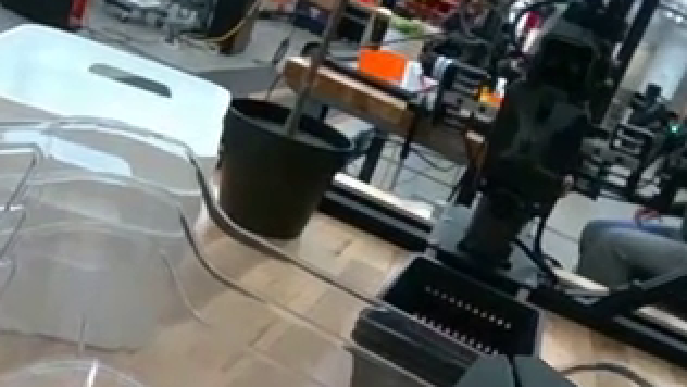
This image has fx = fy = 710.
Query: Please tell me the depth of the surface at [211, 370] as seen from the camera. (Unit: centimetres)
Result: About 43.5 centimetres.
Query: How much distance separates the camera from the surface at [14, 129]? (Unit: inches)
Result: About 14.8 inches.
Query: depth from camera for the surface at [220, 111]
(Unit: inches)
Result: About 21.6 inches.
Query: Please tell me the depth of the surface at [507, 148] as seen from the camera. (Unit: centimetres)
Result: About 71.6 centimetres.
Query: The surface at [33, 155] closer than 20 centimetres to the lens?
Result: No.
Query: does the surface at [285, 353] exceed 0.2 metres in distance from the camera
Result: Yes.
